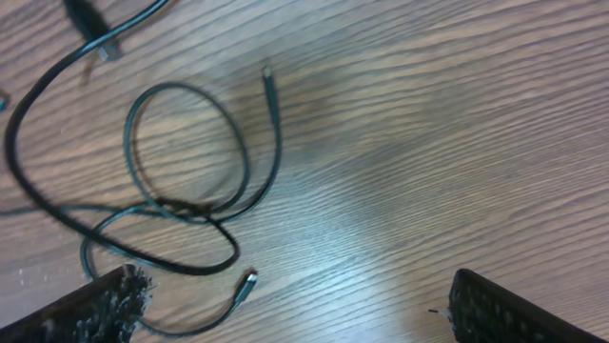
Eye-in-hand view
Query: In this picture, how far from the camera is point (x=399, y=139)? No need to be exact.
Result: 24 centimetres
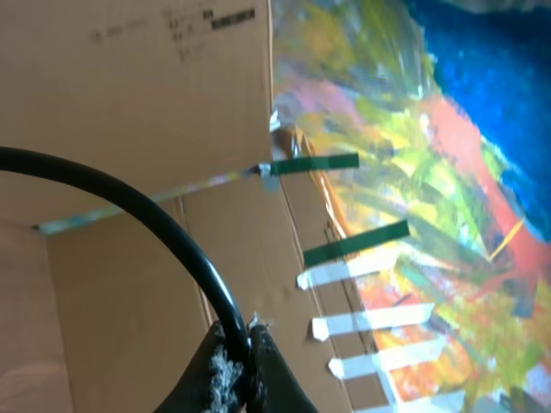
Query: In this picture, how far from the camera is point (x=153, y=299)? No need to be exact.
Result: 106 centimetres
